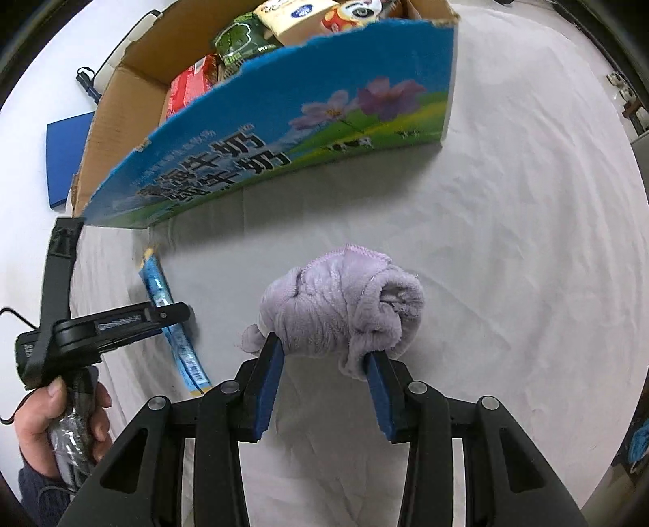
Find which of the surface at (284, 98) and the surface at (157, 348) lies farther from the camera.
the surface at (157, 348)
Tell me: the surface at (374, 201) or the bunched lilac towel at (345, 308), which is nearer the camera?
the bunched lilac towel at (345, 308)
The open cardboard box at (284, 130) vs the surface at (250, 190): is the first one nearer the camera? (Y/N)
Y
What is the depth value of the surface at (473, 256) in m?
0.143 m
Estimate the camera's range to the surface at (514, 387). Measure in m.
0.129 m
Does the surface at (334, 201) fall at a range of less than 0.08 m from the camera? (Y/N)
N
